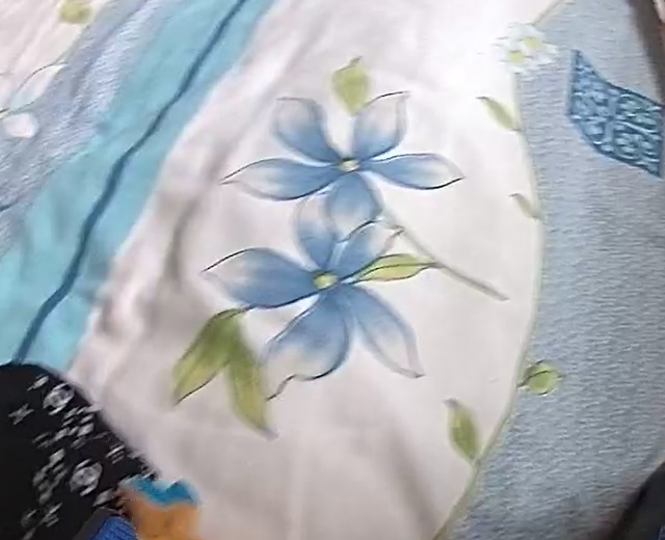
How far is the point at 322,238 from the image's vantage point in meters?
0.349

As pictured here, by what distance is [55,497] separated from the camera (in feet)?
0.749

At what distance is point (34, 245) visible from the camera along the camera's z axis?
39.4 centimetres

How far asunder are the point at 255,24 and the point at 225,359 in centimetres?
30.2

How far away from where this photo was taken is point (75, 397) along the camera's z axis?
12.15 inches

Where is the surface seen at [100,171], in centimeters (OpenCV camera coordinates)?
(-16.1, -7.0, 42.1)

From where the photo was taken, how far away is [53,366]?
0.333m

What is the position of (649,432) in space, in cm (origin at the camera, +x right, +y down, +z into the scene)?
(19.7, 9.9, 35.5)

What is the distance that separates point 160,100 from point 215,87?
0.149 ft

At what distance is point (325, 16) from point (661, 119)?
28.8cm

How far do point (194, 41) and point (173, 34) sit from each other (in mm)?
28

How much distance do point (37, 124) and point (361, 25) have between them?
26.7cm

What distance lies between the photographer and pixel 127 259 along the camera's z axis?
370 millimetres

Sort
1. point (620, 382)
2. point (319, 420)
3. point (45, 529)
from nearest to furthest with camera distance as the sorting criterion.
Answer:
point (45, 529) < point (319, 420) < point (620, 382)

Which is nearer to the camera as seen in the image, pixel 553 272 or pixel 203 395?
pixel 203 395

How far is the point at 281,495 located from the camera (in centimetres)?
26.9

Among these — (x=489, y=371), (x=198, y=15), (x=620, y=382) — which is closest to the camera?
(x=489, y=371)

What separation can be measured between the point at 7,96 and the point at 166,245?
0.912 feet

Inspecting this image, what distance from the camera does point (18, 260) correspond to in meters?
0.388

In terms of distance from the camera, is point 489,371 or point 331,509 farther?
point 489,371

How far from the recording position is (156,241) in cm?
37.2

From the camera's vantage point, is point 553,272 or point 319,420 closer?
point 319,420

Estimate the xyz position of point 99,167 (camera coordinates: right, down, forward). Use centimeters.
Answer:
(-16.4, -7.3, 42.5)
